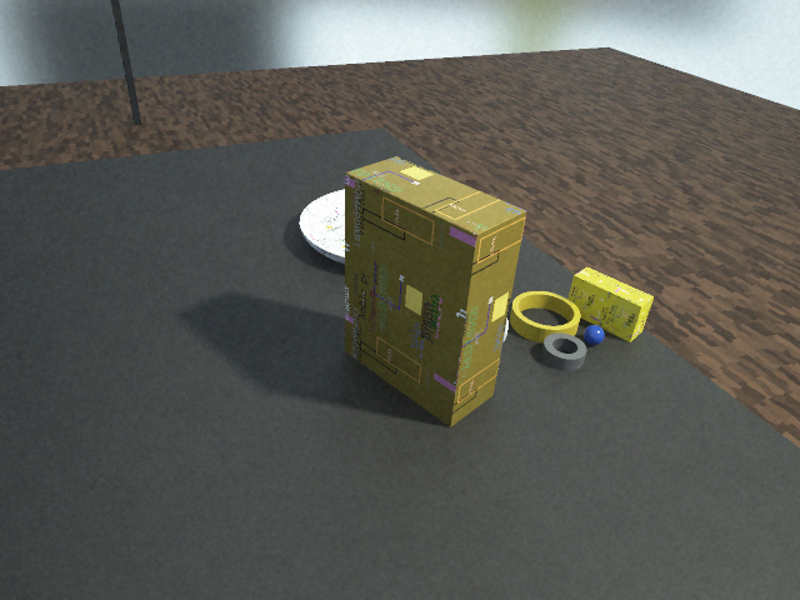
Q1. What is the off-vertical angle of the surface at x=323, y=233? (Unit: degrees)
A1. 90

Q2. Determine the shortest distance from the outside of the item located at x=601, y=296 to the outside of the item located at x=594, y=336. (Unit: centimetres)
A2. 3

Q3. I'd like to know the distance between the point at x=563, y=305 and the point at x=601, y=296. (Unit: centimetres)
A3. 6

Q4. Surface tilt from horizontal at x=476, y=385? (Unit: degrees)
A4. 90

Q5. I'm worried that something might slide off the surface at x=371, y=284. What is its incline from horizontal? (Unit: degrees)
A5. 90

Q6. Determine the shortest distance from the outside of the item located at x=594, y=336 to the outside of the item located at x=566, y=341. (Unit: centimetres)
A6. 2

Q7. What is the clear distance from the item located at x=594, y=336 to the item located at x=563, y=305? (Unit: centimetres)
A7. 1

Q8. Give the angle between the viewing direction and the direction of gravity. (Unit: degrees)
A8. 56

